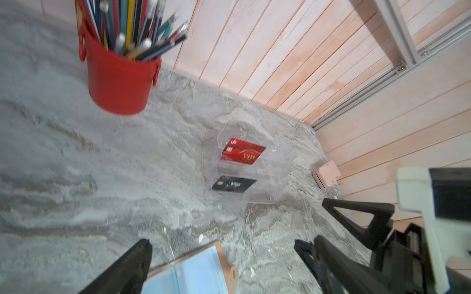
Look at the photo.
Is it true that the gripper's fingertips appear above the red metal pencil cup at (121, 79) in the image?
No
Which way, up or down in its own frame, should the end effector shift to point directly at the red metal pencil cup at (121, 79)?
Up
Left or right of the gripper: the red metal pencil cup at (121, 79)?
Left
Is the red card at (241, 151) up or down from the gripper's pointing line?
Down
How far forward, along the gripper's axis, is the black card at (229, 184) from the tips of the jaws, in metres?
0.200 metres
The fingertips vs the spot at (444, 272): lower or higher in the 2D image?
Higher
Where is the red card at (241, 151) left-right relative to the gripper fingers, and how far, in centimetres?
Right 1.9 centimetres
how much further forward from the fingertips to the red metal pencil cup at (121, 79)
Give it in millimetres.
193 millimetres
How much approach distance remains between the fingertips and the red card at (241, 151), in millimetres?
220 millimetres
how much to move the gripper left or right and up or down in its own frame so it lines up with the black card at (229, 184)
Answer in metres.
Left 0.004 metres; down 0.114 metres
